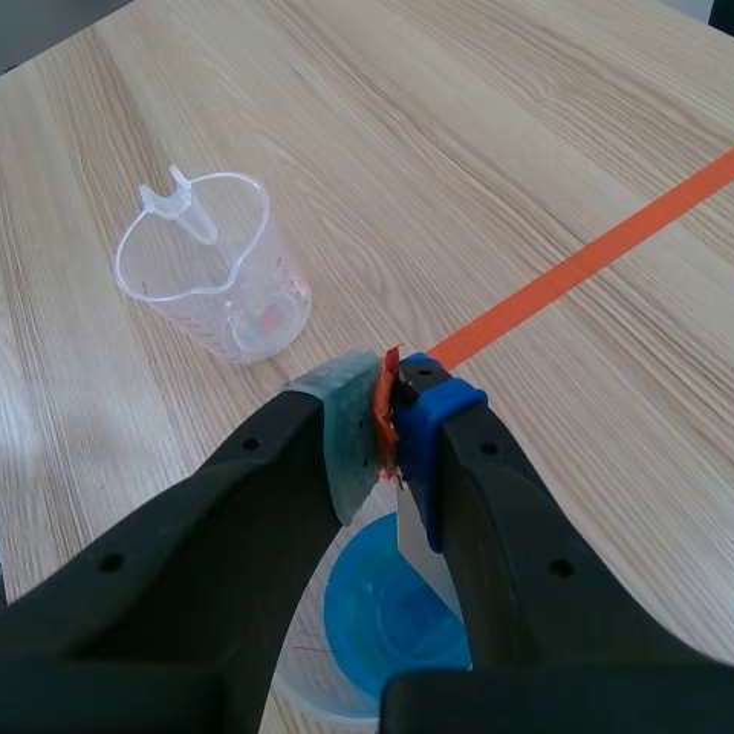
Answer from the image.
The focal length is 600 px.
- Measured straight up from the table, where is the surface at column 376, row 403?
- Measured up from the table, the surface at column 376, row 403 is at 19 centimeters.
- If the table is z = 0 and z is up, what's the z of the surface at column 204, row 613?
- Measured up from the table, the surface at column 204, row 613 is at 22 centimeters.
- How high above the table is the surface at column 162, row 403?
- Measured up from the table, the surface at column 162, row 403 is at 0 centimeters.
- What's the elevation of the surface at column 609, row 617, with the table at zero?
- Relative to the table, the height of the surface at column 609, row 617 is 23 centimeters.
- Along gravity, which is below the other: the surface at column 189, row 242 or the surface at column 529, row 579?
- The one that's lower is the surface at column 189, row 242.
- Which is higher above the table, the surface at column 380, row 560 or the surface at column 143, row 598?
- Of the surface at column 380, row 560 and the surface at column 143, row 598, the surface at column 143, row 598 is higher.
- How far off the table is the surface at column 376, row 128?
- Measured up from the table, the surface at column 376, row 128 is at 0 centimeters.
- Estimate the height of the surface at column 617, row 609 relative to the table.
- Measured up from the table, the surface at column 617, row 609 is at 23 centimeters.
